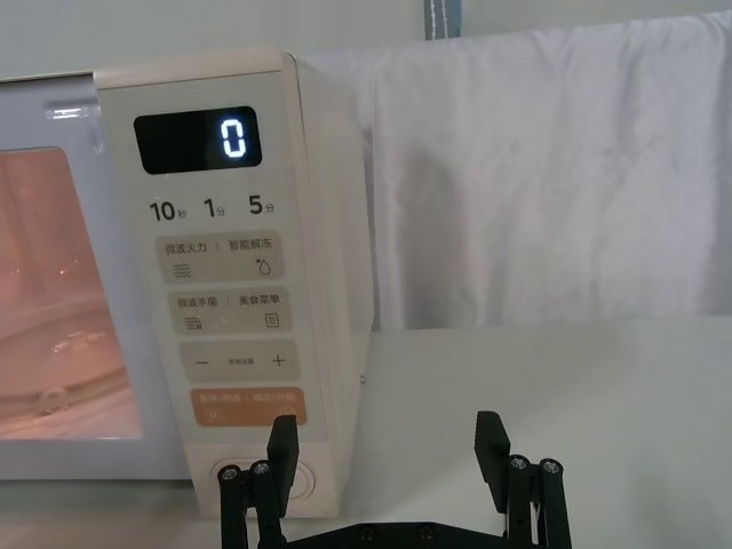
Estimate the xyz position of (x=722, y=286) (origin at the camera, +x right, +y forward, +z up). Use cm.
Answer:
(43.0, 53.7, -1.2)

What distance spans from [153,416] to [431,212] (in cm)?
38.9

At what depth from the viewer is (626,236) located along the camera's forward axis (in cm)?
53.0

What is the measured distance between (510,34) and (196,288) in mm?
444

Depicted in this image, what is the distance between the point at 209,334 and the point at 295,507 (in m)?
0.11

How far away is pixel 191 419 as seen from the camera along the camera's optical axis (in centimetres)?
23.6

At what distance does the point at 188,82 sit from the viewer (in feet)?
0.59

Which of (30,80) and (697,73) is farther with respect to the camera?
(697,73)

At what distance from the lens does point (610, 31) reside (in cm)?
46.3

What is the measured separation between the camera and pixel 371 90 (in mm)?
495

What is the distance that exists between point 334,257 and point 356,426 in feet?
0.48

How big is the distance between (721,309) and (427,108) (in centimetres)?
43.3

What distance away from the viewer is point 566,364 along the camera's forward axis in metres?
0.41

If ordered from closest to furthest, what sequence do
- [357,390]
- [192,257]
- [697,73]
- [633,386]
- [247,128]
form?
[247,128], [192,257], [357,390], [633,386], [697,73]

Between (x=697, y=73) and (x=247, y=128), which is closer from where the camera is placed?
(x=247, y=128)

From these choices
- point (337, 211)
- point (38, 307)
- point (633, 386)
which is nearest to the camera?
point (337, 211)

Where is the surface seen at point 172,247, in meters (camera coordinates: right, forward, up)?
(-0.088, 0.204, 0.013)

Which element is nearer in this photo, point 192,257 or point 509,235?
point 192,257

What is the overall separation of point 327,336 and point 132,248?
0.330ft

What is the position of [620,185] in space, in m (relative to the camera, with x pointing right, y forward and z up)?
(0.293, 0.512, 0.104)

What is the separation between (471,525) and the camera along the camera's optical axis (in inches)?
10.21

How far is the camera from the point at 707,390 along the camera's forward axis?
363 mm

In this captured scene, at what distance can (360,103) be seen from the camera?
0.50m
